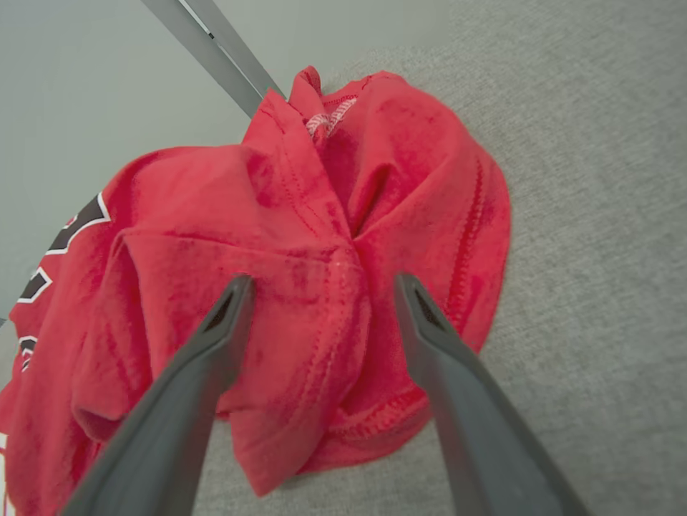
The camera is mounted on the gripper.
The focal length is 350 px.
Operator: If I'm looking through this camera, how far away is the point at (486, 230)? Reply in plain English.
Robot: The camera sees the point at (486, 230) at a depth of 4.8 inches.
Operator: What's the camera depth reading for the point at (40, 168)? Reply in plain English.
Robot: Looking through the camera, the point at (40, 168) is about 24.0 inches away.
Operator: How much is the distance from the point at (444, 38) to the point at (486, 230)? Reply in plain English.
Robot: The distance from the point at (444, 38) to the point at (486, 230) is 5.7 inches.
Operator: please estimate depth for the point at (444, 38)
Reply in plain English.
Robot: Measured from the camera, the point at (444, 38) is 8.1 inches away.
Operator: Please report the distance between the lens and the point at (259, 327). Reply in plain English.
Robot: The camera sees the point at (259, 327) at a depth of 4.1 inches.
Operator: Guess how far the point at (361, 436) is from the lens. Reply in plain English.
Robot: The distance between the lens and the point at (361, 436) is 4.0 inches.
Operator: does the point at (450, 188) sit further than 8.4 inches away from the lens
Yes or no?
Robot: No
